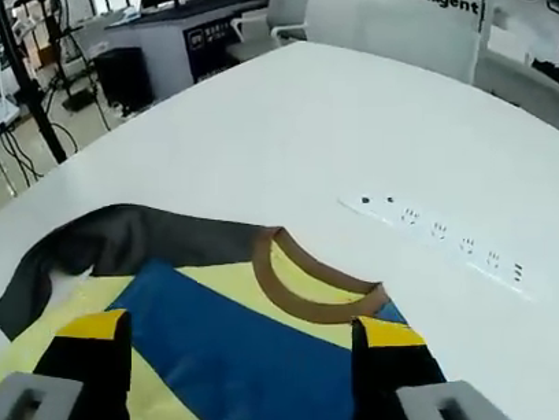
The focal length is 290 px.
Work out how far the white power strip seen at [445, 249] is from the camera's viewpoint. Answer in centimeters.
29.4cm
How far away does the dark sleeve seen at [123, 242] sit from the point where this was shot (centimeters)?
29.5cm
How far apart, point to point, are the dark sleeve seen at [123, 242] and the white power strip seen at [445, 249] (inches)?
14.6in
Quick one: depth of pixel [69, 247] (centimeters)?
28.5cm
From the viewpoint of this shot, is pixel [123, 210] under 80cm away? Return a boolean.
true
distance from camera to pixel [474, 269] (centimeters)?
27.2cm
